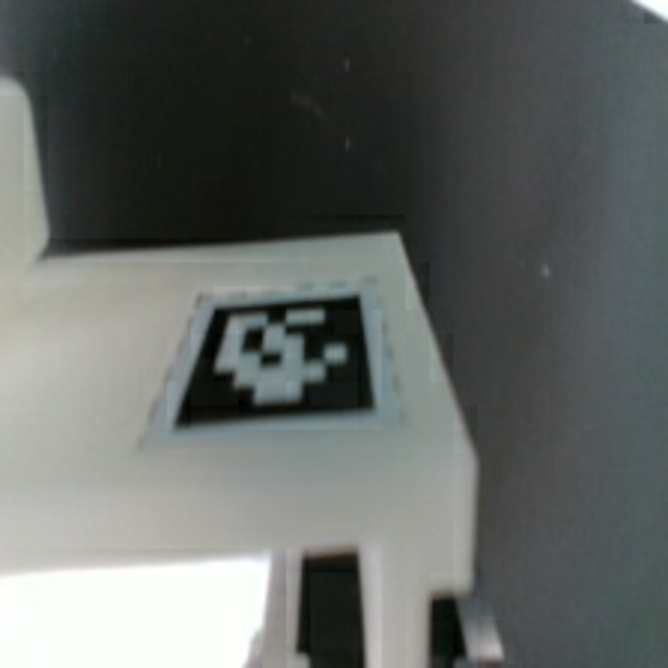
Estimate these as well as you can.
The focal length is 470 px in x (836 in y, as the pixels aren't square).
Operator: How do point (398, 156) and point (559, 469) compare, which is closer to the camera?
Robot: point (398, 156)
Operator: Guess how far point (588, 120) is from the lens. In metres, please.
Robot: 0.124 m
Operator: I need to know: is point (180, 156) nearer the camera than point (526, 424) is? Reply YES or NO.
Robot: YES
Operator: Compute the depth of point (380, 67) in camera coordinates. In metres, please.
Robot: 0.117 m
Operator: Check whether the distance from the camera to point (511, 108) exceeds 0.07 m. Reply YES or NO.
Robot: YES
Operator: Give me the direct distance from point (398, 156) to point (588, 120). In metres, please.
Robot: 0.051 m
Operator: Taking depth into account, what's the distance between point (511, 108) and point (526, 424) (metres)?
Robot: 0.051 m
